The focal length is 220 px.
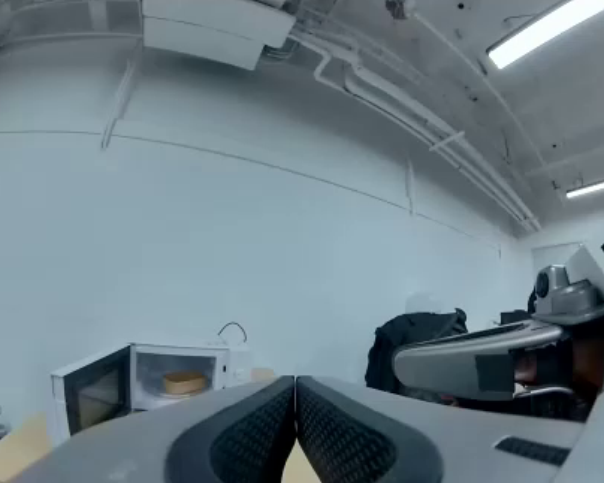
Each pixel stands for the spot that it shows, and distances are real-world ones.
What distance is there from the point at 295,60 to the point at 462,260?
9.375 ft

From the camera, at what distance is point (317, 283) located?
4.985ft

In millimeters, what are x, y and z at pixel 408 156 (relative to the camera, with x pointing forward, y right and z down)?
(2301, 1154, -936)

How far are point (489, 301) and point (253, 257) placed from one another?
3431 millimetres

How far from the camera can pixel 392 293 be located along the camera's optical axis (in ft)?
5.966

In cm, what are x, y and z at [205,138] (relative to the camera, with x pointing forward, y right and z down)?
(138.2, -63.0, -70.1)

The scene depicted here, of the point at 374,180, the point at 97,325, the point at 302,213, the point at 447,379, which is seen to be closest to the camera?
the point at 447,379

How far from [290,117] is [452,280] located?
7.701ft

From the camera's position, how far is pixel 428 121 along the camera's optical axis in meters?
1.764

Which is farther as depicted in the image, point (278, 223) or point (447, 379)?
point (278, 223)

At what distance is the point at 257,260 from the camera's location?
4.481 feet

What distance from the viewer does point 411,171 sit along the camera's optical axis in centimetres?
226.1

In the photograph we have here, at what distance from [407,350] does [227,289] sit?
4.085 ft

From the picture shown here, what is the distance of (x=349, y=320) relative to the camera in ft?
5.166

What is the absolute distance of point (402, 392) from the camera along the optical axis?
696mm

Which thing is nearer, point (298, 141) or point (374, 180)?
point (298, 141)

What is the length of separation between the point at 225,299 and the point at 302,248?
610mm

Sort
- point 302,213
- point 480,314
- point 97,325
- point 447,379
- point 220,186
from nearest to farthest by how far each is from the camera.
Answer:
point 447,379
point 97,325
point 220,186
point 302,213
point 480,314

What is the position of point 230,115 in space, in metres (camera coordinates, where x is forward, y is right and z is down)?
(1.498, -0.497, -0.917)

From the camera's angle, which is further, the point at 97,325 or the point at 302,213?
the point at 302,213

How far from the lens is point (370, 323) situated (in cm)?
165.2

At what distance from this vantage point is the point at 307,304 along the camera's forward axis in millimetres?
1452

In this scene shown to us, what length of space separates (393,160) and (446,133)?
555 millimetres
